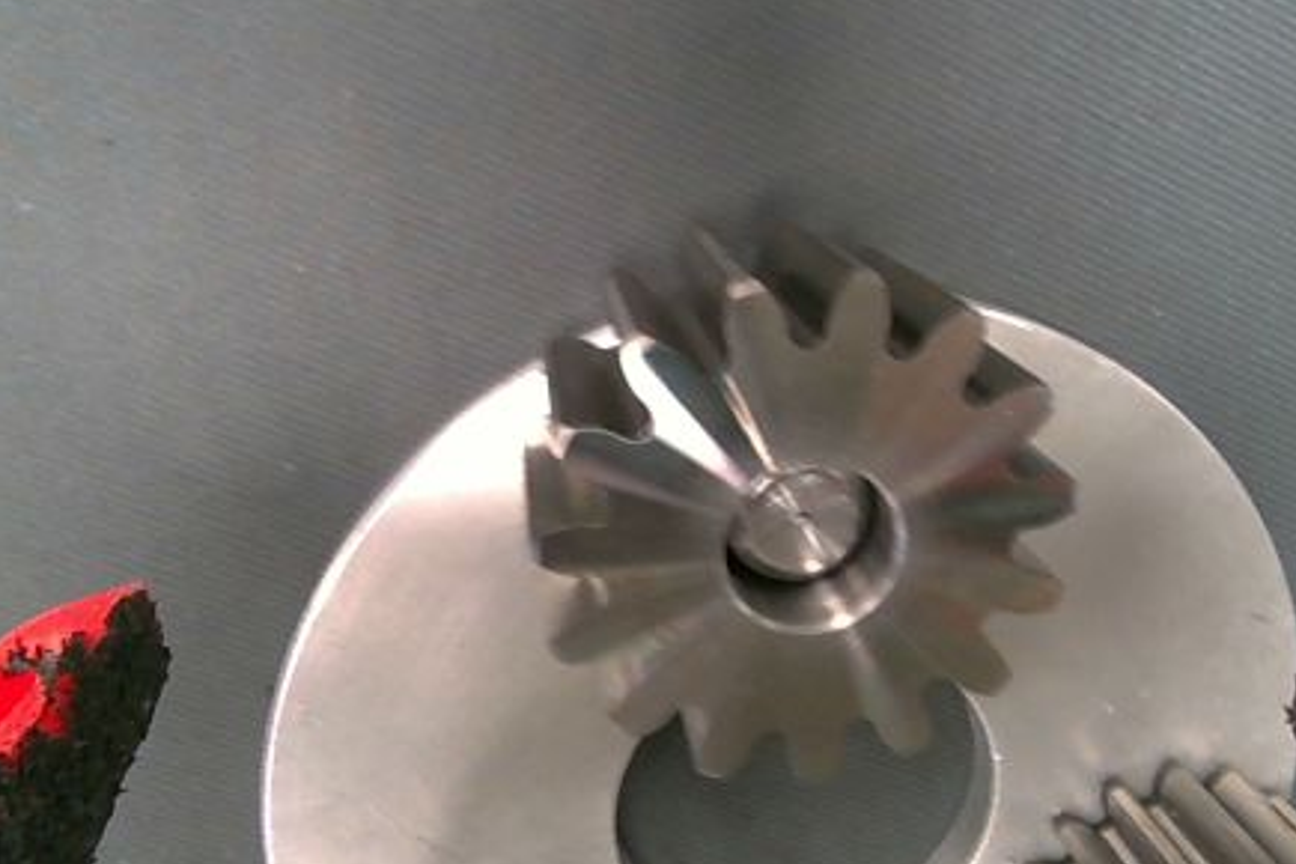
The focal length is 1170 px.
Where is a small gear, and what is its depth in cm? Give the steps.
Location: (791, 481)
Edges: (528, 503), (1071, 503)
Span in the image = 1071 - 528 = 543 px
Physical span ~ 4.9 cm
Depth = focal length * physical span / span in the image = 1170 * 4.9 / 543 = 10.6 cm
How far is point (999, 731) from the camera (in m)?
0.150
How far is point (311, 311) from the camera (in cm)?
13.1
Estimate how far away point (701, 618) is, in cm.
10.5
